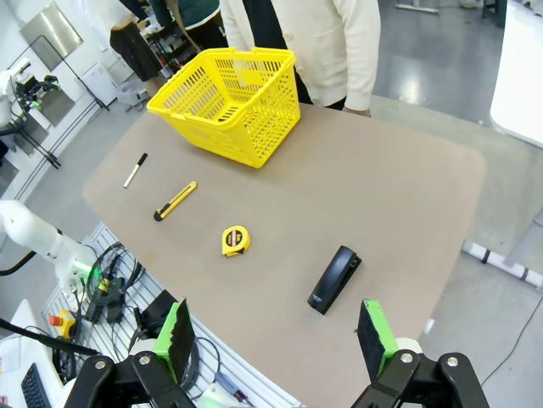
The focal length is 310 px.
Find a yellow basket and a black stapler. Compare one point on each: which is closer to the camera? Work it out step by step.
Yellow basket: at (231, 101), depth ≈ 90.8 cm
Black stapler: at (345, 261), depth ≈ 48.9 cm
Depths: 48.9 < 90.8
Closer to the camera: black stapler
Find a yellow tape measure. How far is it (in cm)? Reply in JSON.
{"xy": [236, 238], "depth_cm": 63.2}
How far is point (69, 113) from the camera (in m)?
3.553
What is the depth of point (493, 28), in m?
2.022
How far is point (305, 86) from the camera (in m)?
0.872
